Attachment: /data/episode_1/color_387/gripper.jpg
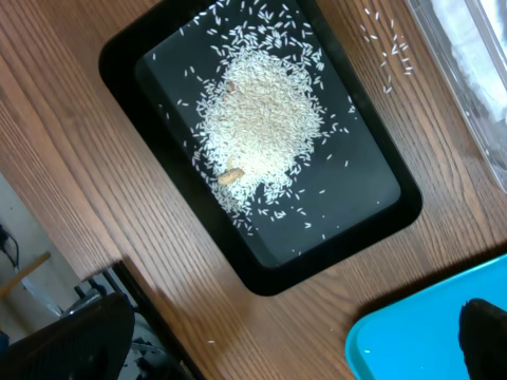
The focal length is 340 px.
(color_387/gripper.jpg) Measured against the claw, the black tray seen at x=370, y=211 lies right.
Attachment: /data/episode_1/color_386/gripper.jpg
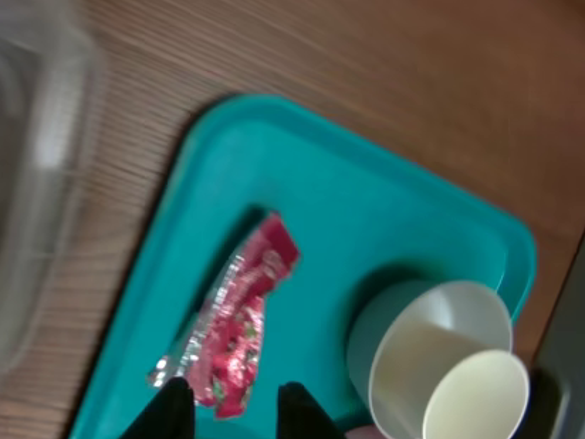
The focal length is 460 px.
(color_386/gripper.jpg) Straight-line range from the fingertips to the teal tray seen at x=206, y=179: 0.191 meters.
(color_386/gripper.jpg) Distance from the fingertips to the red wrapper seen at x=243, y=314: 0.185 meters.
